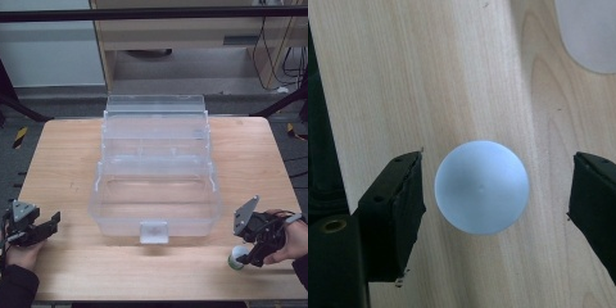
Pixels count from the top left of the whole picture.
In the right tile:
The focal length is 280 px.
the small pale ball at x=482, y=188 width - 1.6 inches
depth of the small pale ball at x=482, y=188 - 4.7 inches
